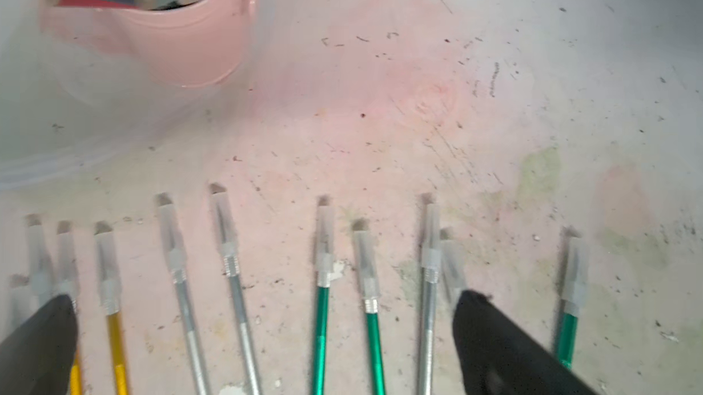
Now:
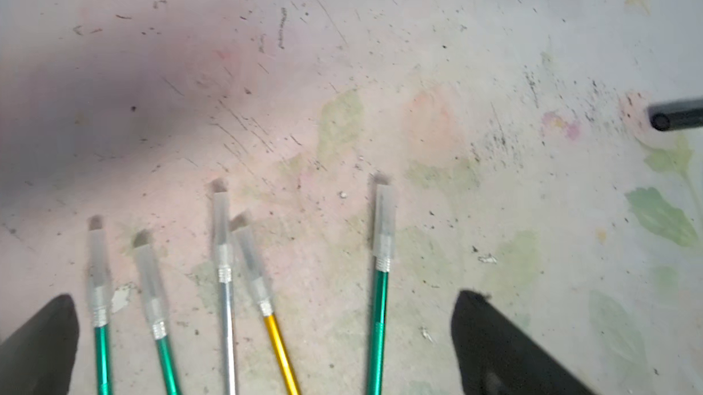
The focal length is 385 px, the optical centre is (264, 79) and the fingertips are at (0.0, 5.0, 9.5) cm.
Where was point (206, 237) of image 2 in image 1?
[413, 239]
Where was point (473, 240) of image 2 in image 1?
[656, 314]
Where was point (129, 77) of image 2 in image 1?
[362, 89]
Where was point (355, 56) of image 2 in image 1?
[557, 119]
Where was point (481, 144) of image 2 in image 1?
[670, 228]
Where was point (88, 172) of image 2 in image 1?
[321, 157]
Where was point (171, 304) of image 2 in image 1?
[379, 287]
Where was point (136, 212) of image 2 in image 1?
[357, 201]
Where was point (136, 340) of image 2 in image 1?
[346, 309]
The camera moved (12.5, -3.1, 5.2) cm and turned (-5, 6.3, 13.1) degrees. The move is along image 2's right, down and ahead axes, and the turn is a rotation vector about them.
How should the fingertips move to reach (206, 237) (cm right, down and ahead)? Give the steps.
Match in image 1: (413, 239)
Lens distortion: small
Corrected for the turn = (413, 239) rotated by (5, -6.3, -13.1) degrees = (389, 165)
Disparity in x = 389 − 206 = 183 px
Pixels from centre = 389 − 264 = 125 px
Depth = (focal length × move right − pixels from centre × move ahead) / disparity = (385 × 12.5 − 125 × 5.2) / 183 = (4812.5 − 650) / 183 = 4162.5 / 183 = 22.7 cm
Right of the camera ≈ -3.4 cm
Down from the camera ≈ 8.7 cm
From the fingertips = (right, down, depth) − fingertips = (-3.4, 8.7, 22.7) − (0.0, 5.0, 9.5) = (-3.4, 3.7, 13.2) cm
Between the fingers? no
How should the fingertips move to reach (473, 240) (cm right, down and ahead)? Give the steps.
Match in image 1: (656, 314)
Lens distortion: small
Corrected for the turn = (656, 314) rotated by (5, -6.3, -13.1) degrees = (599, 174)
Disparity in x = 599 − 473 = 126 px
Pixels from centre = 599 − 264 = 335 px
Depth = (focal length × move right − pixels from centre × move ahead) / disparity = (385 × 12.5 − 335 × 5.2) / 126 = (4812.5 − 1742) / 126 = 3070.5 / 126 = 24.4 cm
Right of the camera ≈ 13.3 cm
Down from the camera ≈ 9.5 cm
From the fingertips = (right, down, depth) − fingertips = (13.3, 9.5, 24.4) − (0.0, 5.0, 9.5) = (13.3, 4.5, 14.9) cm
Between the fingers? no
